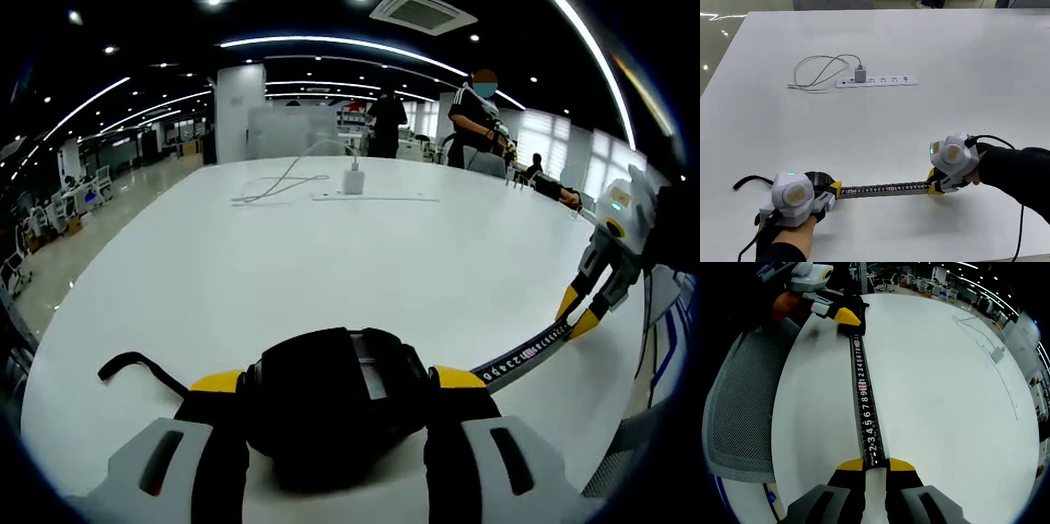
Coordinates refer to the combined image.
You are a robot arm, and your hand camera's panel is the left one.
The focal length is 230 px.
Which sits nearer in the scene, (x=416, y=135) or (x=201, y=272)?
(x=201, y=272)

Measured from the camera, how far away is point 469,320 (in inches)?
8.09

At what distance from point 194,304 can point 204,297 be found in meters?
0.01

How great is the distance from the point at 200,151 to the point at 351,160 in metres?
4.74

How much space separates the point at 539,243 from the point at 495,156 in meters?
1.14

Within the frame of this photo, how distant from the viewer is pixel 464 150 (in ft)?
3.82

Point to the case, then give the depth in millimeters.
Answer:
(334, 398), 63 millimeters

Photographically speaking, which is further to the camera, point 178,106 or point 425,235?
point 178,106

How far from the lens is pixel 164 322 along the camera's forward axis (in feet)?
0.55

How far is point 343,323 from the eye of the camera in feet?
0.64

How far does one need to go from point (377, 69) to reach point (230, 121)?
3706 mm

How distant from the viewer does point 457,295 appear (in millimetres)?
236

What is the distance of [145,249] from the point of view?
273 mm

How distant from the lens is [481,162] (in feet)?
3.85

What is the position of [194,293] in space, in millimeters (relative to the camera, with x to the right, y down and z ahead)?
(-160, 30, 207)

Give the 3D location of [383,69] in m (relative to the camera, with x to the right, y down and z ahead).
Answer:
(0.910, -4.693, 3.982)

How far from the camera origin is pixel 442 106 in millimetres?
4723

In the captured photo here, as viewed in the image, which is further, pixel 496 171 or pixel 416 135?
pixel 416 135
